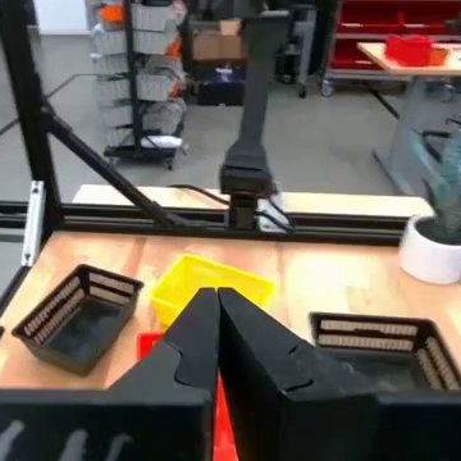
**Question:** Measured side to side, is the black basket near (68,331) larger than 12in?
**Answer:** no

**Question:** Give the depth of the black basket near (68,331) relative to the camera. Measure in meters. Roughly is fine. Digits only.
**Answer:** 0.59

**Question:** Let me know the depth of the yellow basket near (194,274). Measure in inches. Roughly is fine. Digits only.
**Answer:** 25

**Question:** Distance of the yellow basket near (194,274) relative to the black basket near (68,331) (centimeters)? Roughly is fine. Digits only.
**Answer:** 20

